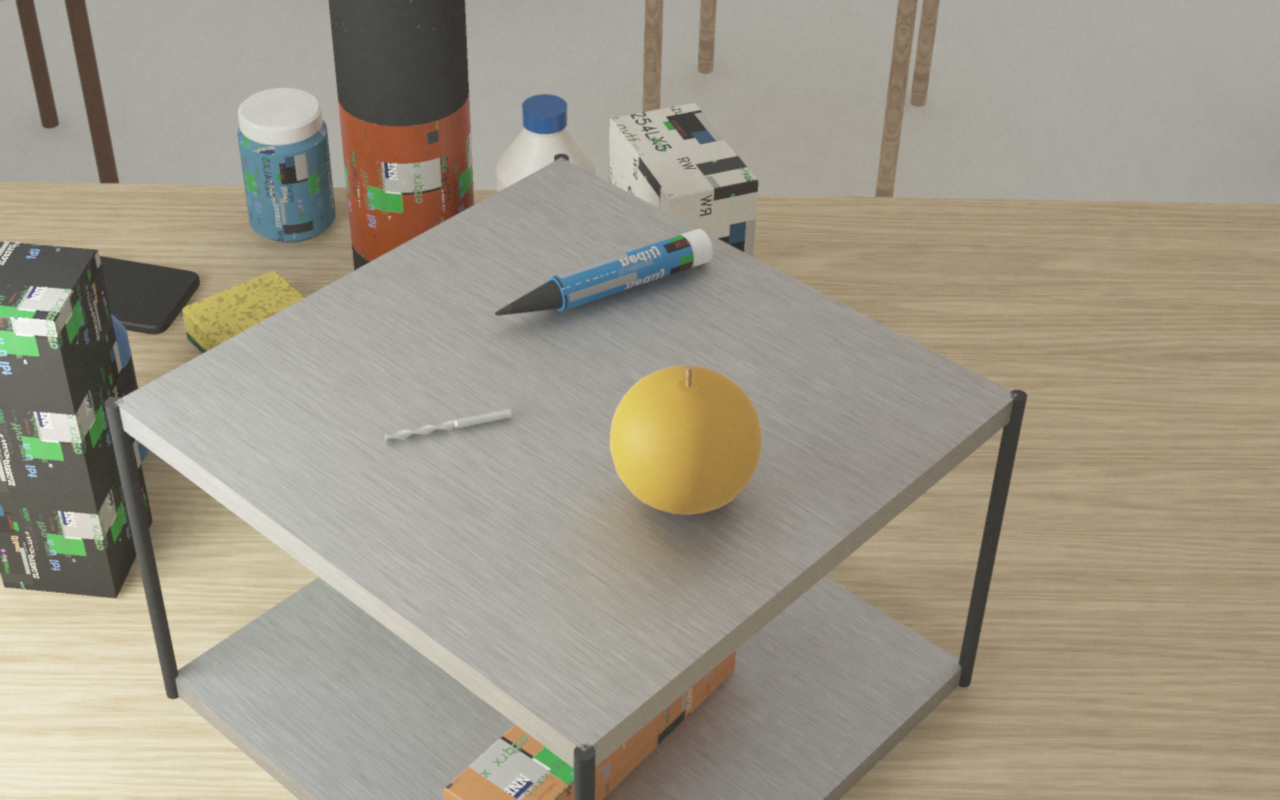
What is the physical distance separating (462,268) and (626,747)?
0.27 m

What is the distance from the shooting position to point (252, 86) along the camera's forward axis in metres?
3.21

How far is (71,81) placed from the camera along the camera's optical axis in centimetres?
320.9

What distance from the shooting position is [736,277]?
3.254ft

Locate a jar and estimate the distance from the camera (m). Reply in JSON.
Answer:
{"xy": [286, 165], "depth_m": 1.327}

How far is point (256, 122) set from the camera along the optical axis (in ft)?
4.32

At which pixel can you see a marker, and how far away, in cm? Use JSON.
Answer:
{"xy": [616, 274], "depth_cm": 96.6}

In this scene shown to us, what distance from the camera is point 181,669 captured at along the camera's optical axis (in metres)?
1.03

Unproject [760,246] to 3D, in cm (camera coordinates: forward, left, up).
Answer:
(138.5, -9.0, 11.5)

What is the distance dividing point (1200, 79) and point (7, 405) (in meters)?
2.72

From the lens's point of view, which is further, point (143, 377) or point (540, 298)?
point (143, 377)

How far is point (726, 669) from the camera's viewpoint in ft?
3.36

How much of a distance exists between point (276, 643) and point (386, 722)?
0.291ft

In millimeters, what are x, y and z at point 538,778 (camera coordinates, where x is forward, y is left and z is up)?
(927, 51, -190)

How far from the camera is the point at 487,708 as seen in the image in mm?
1011

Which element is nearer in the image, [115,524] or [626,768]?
[626,768]

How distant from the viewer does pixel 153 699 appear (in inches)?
40.58

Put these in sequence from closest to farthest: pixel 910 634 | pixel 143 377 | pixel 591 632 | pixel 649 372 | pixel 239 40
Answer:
pixel 591 632
pixel 649 372
pixel 910 634
pixel 143 377
pixel 239 40

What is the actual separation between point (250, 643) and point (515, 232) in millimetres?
276
